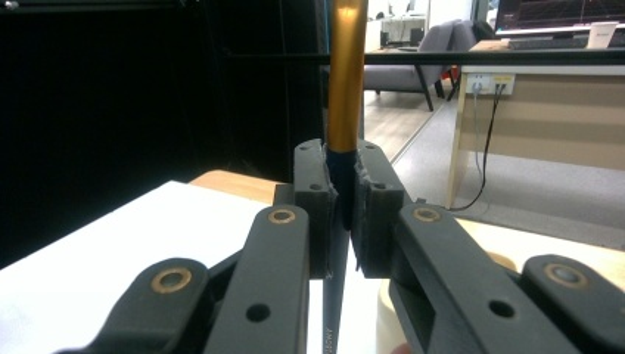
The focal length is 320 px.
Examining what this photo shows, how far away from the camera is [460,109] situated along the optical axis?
1.419 meters

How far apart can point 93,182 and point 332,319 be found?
1279 mm

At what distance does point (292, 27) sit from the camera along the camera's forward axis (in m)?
1.287

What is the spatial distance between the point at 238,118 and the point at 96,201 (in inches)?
27.12

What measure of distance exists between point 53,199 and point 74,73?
0.415 metres

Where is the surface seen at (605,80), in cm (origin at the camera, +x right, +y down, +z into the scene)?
(103.6, -34.0, 112.7)

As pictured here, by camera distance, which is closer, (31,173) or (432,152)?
(31,173)

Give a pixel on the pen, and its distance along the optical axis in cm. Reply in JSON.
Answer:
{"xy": [347, 73], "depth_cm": 9.0}

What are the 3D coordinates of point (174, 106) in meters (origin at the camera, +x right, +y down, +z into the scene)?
(-0.586, -0.297, 1.363)

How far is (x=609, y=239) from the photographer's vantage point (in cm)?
136.8

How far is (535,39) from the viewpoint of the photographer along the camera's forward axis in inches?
56.17

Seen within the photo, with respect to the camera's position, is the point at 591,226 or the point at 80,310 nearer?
the point at 80,310

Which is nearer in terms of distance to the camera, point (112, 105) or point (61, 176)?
point (61, 176)

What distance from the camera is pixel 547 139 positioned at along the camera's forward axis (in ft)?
4.221

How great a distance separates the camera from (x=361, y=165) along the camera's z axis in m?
0.094

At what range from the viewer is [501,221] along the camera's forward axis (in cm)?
154.8

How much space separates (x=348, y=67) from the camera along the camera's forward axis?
90 millimetres

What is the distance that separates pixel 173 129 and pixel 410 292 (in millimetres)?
1458
